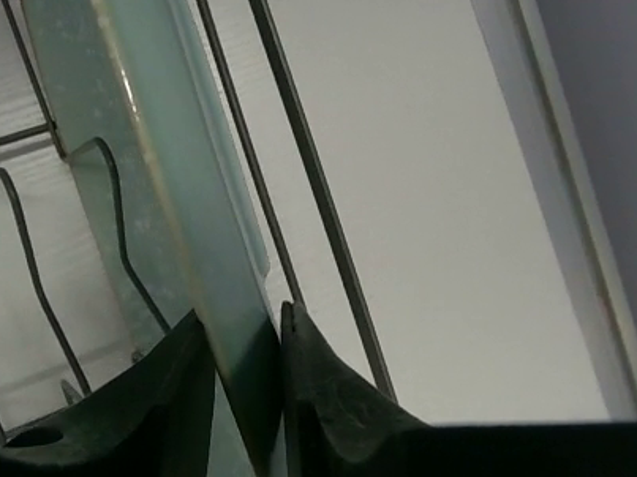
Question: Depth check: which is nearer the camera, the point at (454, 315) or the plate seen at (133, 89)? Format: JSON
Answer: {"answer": "plate seen at (133, 89)"}

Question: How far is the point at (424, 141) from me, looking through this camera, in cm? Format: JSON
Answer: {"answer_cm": 31.2}

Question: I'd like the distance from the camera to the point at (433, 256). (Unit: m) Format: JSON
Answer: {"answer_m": 0.318}

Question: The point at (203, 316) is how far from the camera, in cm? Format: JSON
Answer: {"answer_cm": 11.6}

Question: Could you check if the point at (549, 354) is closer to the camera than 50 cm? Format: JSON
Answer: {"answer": true}

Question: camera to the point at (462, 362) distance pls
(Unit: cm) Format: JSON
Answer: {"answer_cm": 32.9}

